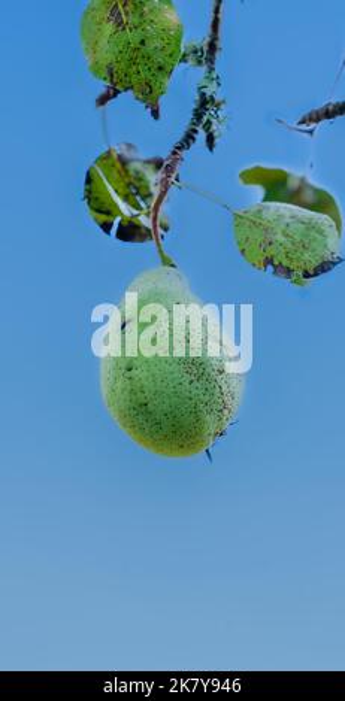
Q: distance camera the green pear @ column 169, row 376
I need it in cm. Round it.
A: 81 cm, roughly.
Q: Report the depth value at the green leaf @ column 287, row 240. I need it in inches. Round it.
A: Close to 32 in.
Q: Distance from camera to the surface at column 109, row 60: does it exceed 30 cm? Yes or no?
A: yes
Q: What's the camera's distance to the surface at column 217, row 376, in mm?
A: The camera is 832 mm from the surface at column 217, row 376.
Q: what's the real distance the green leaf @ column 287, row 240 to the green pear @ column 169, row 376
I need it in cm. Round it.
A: I get 9 cm.
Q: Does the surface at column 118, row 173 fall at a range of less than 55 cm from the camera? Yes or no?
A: no
